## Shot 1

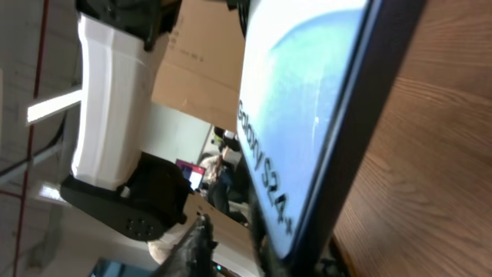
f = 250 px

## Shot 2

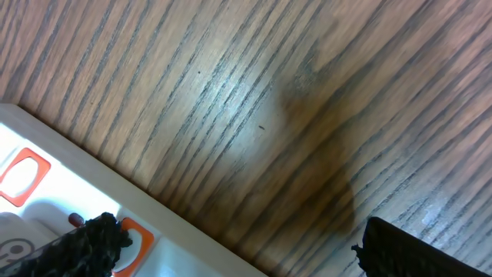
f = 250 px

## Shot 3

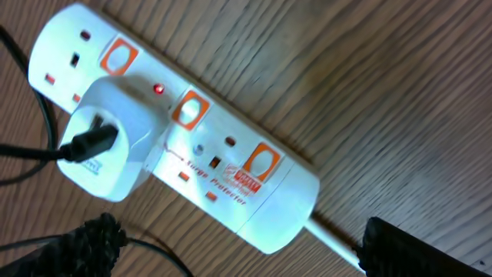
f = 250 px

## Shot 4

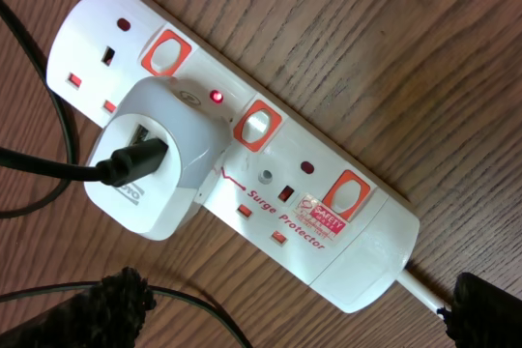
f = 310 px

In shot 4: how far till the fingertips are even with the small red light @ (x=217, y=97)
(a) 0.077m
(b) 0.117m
a
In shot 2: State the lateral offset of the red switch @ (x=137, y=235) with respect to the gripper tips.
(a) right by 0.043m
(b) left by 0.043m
b
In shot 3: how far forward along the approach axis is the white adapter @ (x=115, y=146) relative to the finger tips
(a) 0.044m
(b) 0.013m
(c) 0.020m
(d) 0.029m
a
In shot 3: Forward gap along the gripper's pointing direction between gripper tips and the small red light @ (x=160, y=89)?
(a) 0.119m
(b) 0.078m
b
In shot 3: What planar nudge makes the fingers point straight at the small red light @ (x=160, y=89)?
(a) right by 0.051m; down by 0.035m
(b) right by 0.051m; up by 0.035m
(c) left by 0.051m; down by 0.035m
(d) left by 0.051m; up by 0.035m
d
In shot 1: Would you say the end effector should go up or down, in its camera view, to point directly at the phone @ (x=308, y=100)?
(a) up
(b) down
a
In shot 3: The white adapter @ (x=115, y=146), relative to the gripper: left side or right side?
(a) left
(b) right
a
